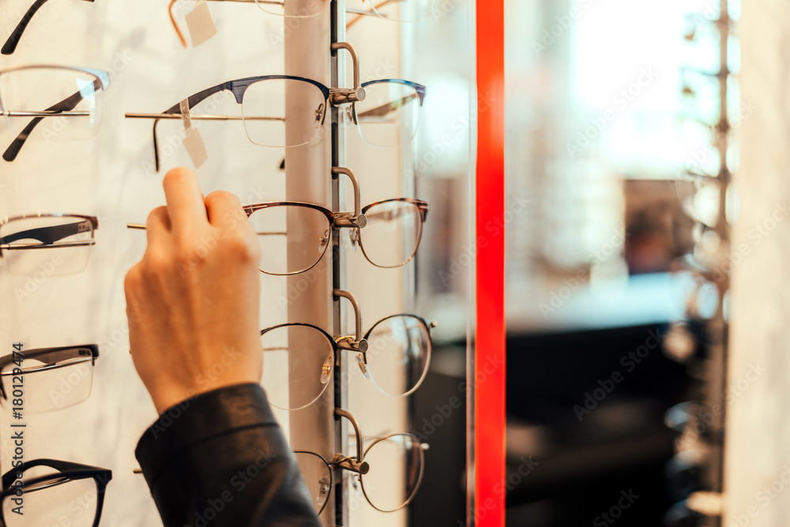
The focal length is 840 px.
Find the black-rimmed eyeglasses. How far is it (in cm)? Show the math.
Location: (306, 110)
Edge pixels: (126, 115), (417, 110)
Size in the image = √((417 − 126)² + (115 − 110)²) = 291 px
Real size ≈ 17.1 cm
Distance = focal length × real size ÷ size in the image = 840 × 17.1 ÷ 291 = 49.4 cm
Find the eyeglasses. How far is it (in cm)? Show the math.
Location: (316, 224)
Edge pixels: (129, 226), (420, 226)
Size in the image = 420 − 129 = 291 px
Real size ≈ 16.9 cm
Distance = focal length × real size ÷ size in the image = 840 × 16.9 ÷ 291 = 48.8 cm
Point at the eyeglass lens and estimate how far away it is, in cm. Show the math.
Location: (293, 360)
Edge pixels: (291, 409), (299, 326)
Size in the image = √((299 − 291)² + (409 − 326)²) = 83 px
Real size ≈ 4.8 cm
Distance = focal length × real size ÷ size in the image = 840 × 4.8 ÷ 83 = 48.6 cm
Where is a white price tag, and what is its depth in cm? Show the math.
Location: (193, 137)
Edge pixels: (182, 100), (201, 166)
Size in the image = √((201 − 182)² + (166 − 100)²) = 69 px
Real size ≈ 3.8 cm
Distance = focal length × real size ÷ size in the image = 840 × 3.8 ÷ 69 = 46.3 cm
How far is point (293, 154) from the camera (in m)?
0.476
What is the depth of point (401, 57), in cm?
60.2
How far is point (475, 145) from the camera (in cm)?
52.3
